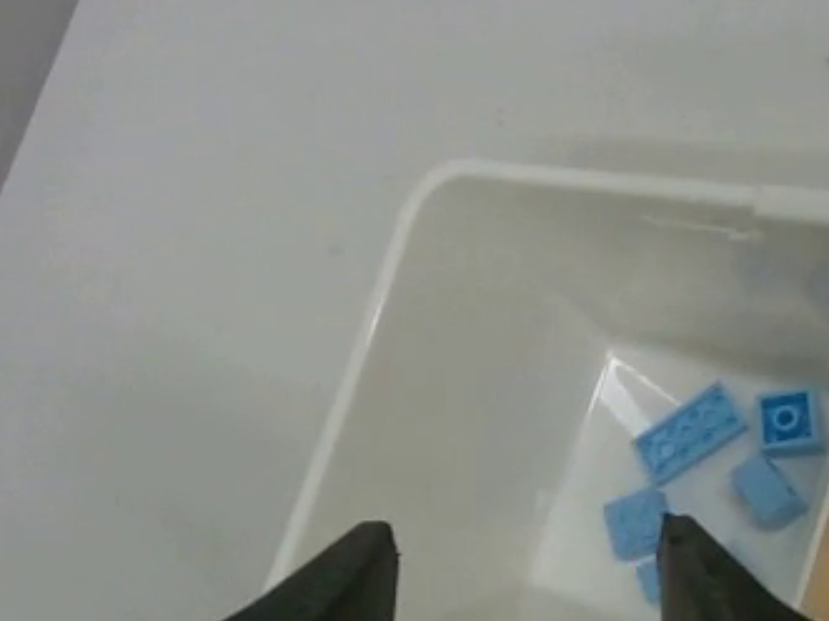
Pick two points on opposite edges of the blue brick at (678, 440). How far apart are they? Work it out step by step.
Physical span ≈ 3.2 cm
Endpoints: (643, 464), (735, 403)
Span in pixels = √((735 - 643)² + (464 - 403)²) = 110 px
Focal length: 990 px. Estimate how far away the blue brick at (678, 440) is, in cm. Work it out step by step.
Depth = focal length × physical span / span in pixels = 990 × 3.2 / 110 = 28.8 cm
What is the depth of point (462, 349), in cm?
25.7
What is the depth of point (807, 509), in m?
0.26
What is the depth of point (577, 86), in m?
0.34
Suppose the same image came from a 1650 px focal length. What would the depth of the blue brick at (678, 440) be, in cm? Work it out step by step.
Depth = focal length × physical span / span in pixels = 1650 × 3.2 / 110 = 48.0 cm
